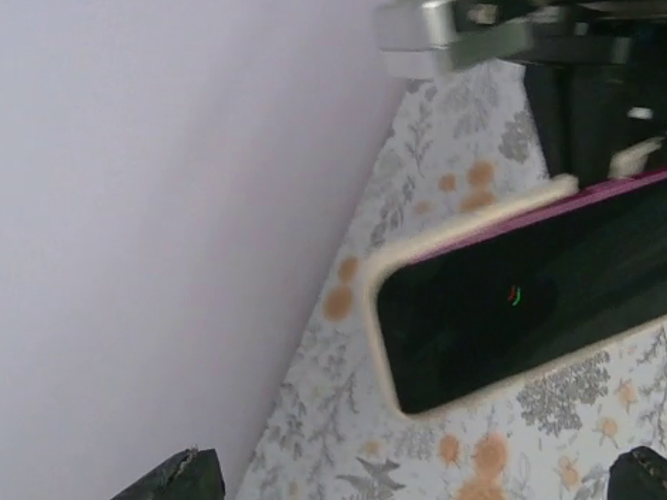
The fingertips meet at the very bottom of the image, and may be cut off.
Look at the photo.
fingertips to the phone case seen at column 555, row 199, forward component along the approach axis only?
About 13.7 centimeters along the axis.

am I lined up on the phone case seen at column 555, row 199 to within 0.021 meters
No

